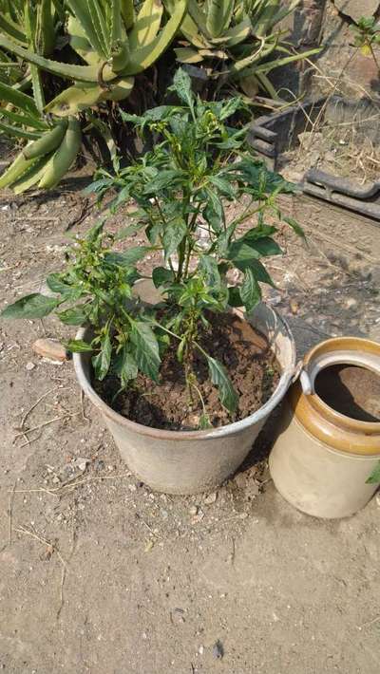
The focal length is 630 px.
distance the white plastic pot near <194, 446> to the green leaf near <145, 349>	17 centimetres.
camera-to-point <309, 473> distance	99 centimetres.
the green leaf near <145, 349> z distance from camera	82 centimetres.
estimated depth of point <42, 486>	109 centimetres.
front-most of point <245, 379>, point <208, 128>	Point <208, 128>.
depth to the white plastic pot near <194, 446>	89 centimetres.
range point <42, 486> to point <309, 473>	46 centimetres.
